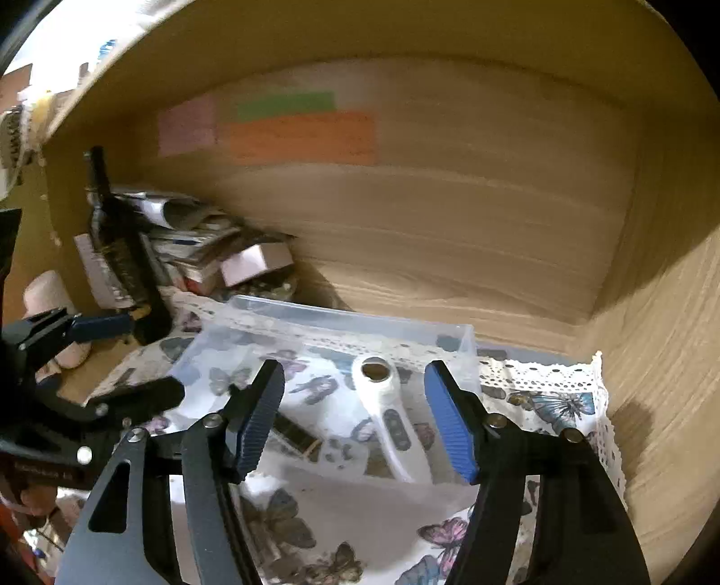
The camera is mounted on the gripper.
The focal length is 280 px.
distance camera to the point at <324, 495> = 18.5 centimeters
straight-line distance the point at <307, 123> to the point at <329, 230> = 14.0 centimeters
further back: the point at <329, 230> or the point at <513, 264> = The point at <329, 230>
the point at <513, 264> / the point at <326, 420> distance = 27.0 centimeters
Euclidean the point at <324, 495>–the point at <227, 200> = 39.6 centimeters
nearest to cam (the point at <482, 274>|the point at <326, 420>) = The point at <326, 420>
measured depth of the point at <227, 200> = 37.0 centimeters
